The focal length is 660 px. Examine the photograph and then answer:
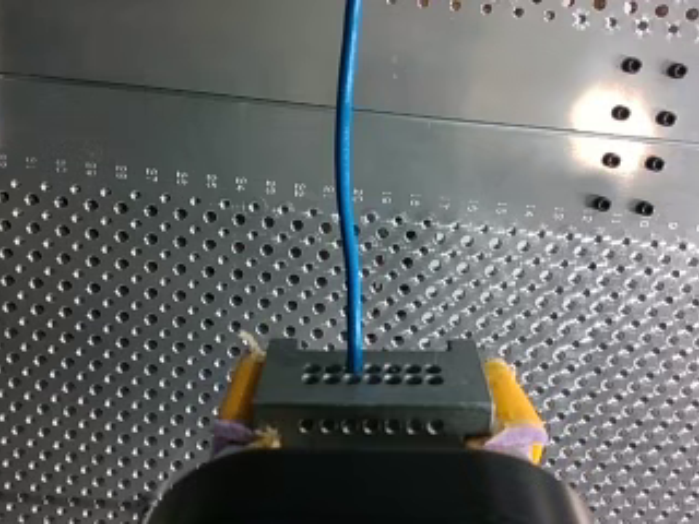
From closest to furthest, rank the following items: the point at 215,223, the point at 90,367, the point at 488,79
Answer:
the point at 488,79 < the point at 215,223 < the point at 90,367

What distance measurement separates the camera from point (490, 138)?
438mm

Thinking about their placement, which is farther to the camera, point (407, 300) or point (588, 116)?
point (407, 300)

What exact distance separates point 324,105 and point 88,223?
0.181 metres

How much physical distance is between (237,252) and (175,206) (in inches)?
2.02

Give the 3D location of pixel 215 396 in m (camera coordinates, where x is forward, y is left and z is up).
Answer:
(0.495, 0.101, -0.101)

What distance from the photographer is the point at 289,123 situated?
0.438 metres

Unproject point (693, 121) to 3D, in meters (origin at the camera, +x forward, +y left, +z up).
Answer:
(0.433, -0.227, 0.093)

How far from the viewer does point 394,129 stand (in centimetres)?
43.8

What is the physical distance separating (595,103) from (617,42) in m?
0.039

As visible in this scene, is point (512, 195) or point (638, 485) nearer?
point (512, 195)

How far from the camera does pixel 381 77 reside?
1.405ft

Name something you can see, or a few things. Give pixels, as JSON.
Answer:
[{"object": "connector", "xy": [370, 405]}]

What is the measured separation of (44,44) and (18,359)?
225 millimetres

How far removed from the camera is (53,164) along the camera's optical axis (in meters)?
0.447

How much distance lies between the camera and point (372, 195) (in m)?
0.450

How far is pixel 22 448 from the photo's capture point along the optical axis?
51.2cm

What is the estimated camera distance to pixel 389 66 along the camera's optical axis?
426mm
